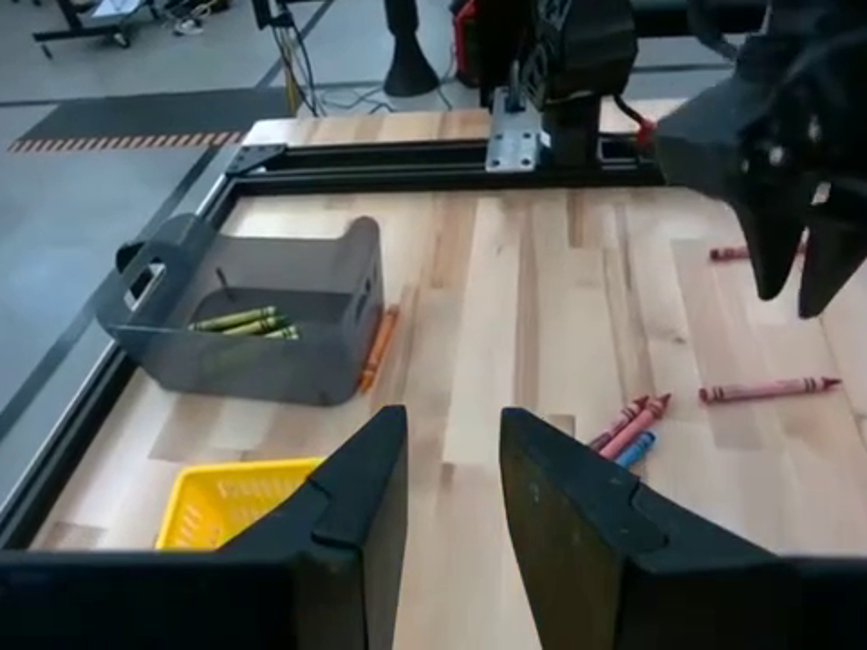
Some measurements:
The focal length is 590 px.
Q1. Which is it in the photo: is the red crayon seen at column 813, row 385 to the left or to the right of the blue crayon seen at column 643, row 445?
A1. right

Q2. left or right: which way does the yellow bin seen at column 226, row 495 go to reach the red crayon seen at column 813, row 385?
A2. right

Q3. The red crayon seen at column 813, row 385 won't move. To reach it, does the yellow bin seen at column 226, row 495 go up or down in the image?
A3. up

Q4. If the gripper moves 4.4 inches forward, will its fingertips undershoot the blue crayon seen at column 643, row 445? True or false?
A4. true

